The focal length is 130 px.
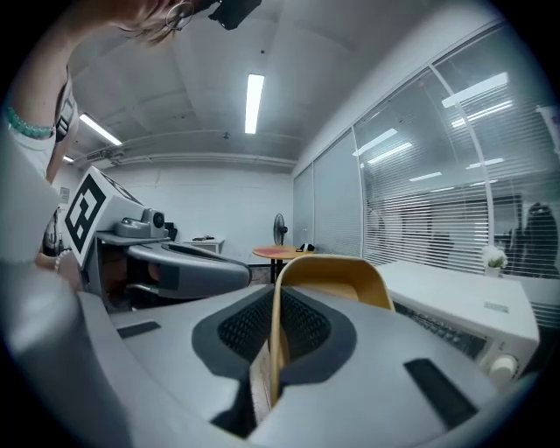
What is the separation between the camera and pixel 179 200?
9.321ft

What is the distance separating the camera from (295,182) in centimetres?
325.0

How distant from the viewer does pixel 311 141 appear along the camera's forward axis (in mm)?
2330

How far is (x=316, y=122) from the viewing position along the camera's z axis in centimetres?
211.2

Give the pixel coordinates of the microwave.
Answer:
(463, 305)

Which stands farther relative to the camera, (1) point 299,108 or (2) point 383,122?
(1) point 299,108

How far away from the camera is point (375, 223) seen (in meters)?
1.091

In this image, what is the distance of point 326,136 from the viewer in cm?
183.8

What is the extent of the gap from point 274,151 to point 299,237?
2.342 meters

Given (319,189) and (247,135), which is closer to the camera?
(319,189)

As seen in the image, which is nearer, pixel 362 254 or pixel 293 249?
pixel 362 254

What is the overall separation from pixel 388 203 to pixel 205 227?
3447 mm

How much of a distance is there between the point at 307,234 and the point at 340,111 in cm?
213.0

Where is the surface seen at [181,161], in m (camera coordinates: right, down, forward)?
(-2.638, -1.599, 2.868)

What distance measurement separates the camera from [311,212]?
2.380 metres

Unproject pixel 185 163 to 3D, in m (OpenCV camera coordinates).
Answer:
(-2.502, -1.540, 2.899)

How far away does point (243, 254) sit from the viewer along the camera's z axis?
3.184 m

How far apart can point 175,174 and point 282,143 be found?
292.6cm
